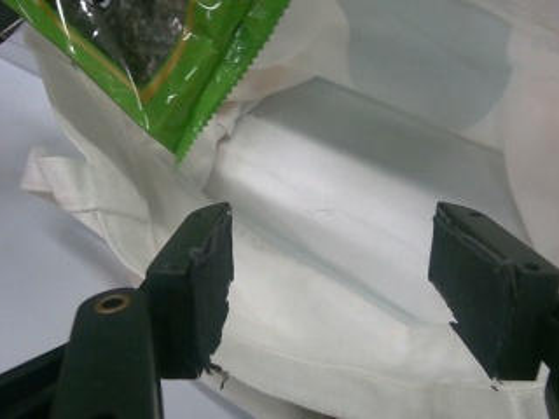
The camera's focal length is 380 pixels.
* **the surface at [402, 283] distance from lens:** 7.6in.
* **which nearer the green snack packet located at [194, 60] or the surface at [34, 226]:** The green snack packet located at [194, 60].
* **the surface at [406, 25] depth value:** 8.0in.
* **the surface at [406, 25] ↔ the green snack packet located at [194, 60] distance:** 5.1in.
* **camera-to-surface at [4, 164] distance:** 12.8in.
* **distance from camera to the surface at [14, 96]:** 14.7in.
